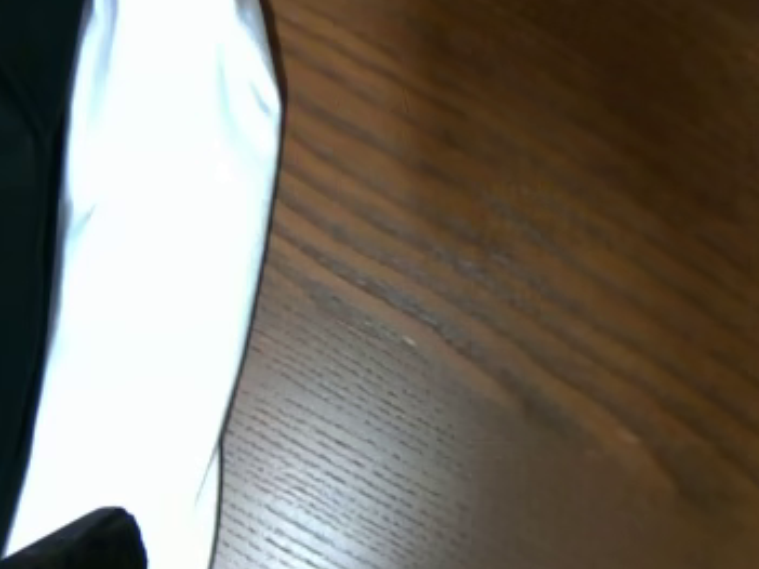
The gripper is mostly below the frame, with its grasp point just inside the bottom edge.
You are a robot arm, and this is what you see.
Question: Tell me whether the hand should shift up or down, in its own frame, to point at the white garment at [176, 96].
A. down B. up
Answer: B

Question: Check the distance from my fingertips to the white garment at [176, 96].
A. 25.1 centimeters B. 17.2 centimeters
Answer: B

